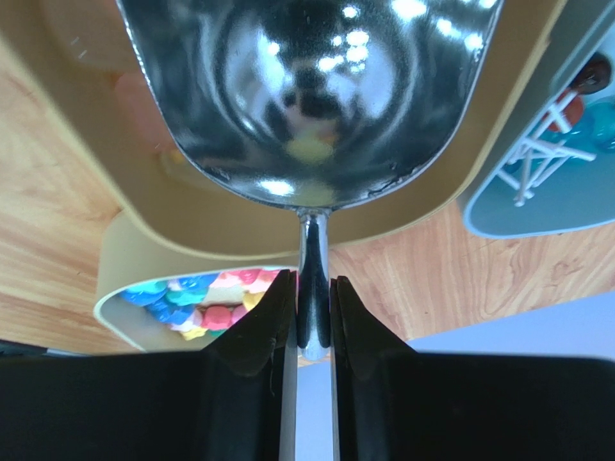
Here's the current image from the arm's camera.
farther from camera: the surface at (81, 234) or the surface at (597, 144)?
surface at (81, 234)
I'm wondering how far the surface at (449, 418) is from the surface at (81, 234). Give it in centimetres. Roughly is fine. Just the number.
21
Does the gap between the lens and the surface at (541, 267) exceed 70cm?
no
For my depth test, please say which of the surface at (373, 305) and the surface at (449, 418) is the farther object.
surface at (373, 305)
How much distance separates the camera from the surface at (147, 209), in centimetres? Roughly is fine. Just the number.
13
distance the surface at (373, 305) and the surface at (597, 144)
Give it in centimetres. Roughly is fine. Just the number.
25
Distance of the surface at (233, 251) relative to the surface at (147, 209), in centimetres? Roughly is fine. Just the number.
3
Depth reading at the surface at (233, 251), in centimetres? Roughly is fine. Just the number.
15
